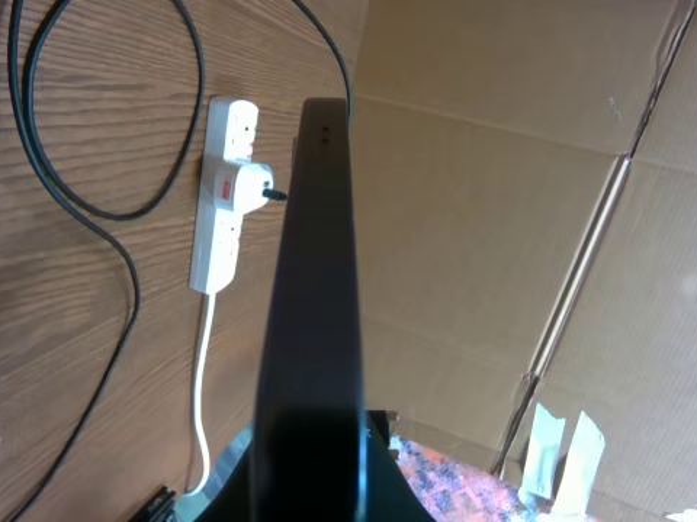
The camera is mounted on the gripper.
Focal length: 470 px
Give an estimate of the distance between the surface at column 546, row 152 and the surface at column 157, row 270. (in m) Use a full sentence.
The distance from the surface at column 546, row 152 to the surface at column 157, row 270 is 0.599 metres.
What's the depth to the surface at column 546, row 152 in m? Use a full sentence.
The surface at column 546, row 152 is at a depth of 0.744 metres.
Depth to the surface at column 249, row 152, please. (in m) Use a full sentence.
The surface at column 249, row 152 lies at roughly 0.490 metres from the camera.
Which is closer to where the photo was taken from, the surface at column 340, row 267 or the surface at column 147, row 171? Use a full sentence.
Of the surface at column 340, row 267 and the surface at column 147, row 171, the camera is closer to the surface at column 340, row 267.
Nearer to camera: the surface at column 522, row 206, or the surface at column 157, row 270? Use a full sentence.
Between the surface at column 157, row 270 and the surface at column 522, row 206, the nearer to the camera turns out to be the surface at column 157, row 270.
